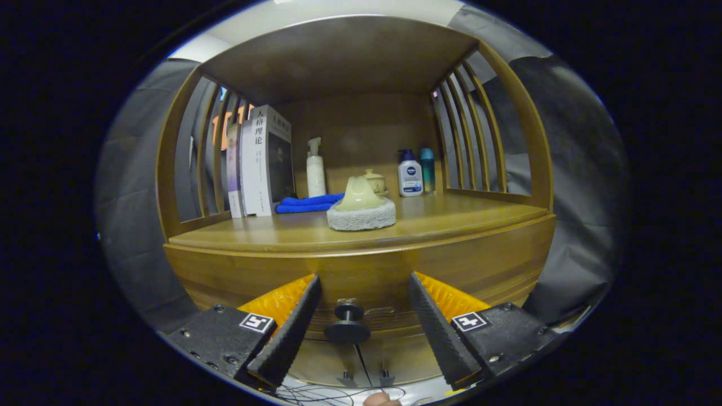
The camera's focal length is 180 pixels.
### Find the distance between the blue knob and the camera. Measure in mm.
not in frame

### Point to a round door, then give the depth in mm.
can't see any round door

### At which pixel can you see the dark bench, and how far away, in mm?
can't see any dark bench

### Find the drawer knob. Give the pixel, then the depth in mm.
[347, 324], 107 mm

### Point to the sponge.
[361, 213]

